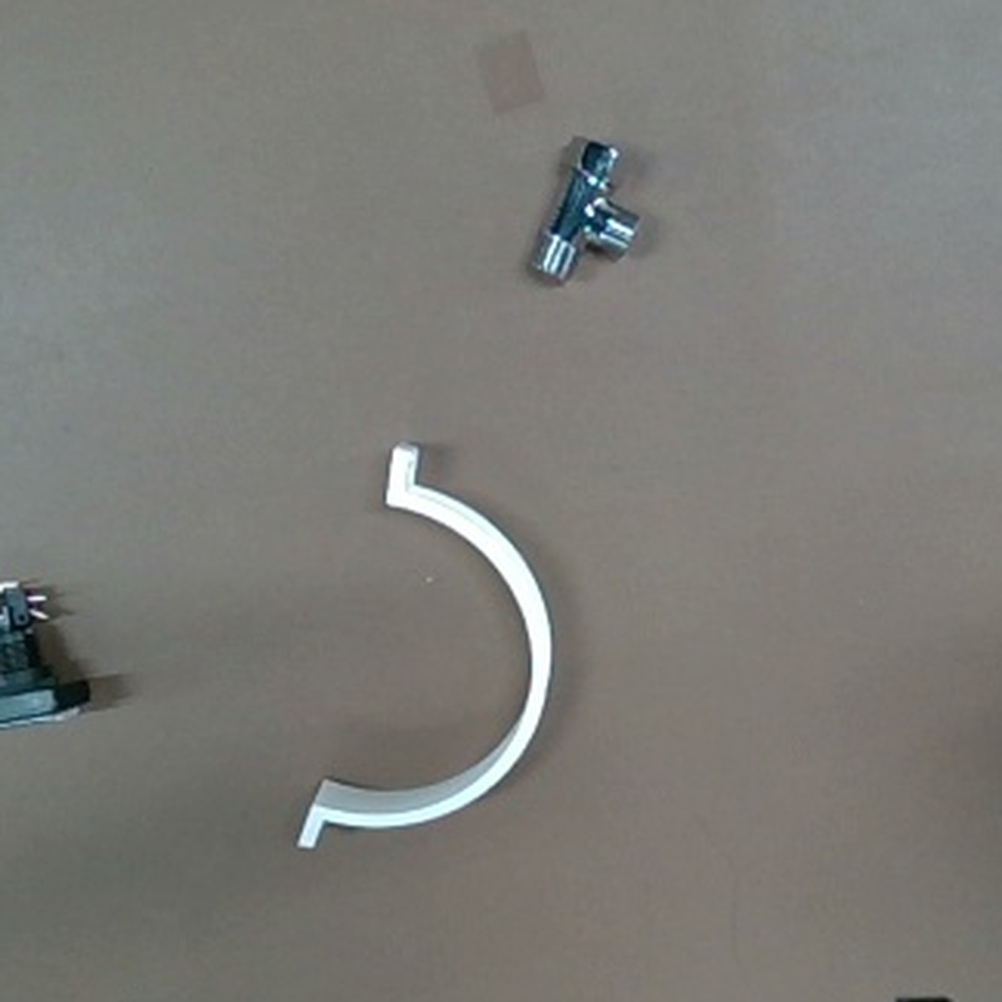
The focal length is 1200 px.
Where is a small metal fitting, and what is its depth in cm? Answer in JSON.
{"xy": [589, 221], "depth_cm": 51.4}
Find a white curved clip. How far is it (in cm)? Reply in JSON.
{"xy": [341, 802], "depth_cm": 56.3}
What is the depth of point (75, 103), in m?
0.51
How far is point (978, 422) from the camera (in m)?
0.54
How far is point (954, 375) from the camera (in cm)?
53.9
